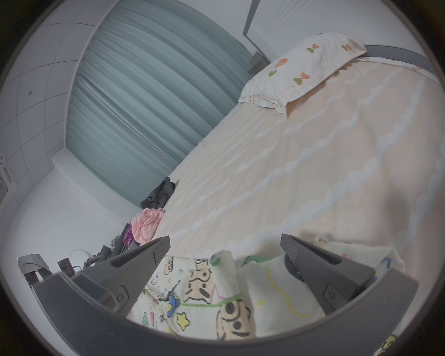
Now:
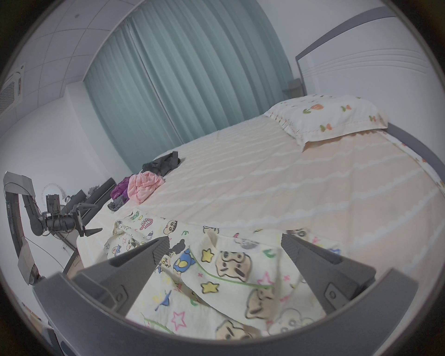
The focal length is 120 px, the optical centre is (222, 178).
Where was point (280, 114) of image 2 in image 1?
[251, 93]
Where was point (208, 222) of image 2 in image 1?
[201, 252]
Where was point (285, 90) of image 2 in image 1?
[250, 70]
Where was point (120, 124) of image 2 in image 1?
[115, 171]
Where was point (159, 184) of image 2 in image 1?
[160, 217]
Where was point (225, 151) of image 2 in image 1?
[210, 157]
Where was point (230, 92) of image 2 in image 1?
[199, 98]
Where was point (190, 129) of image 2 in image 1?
[180, 149]
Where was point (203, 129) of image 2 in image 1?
[191, 143]
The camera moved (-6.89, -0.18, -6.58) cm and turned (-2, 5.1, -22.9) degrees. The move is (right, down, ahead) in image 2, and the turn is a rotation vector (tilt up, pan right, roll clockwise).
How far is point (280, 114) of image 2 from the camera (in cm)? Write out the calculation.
Same point in image 1: (251, 93)
Lens distortion: too large to triangulate
Estimated depth ≈ 60.9 cm
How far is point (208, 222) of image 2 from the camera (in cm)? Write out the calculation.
Same point in image 1: (201, 252)
Lens distortion: too large to triangulate
Estimated depth ≈ 25.1 cm
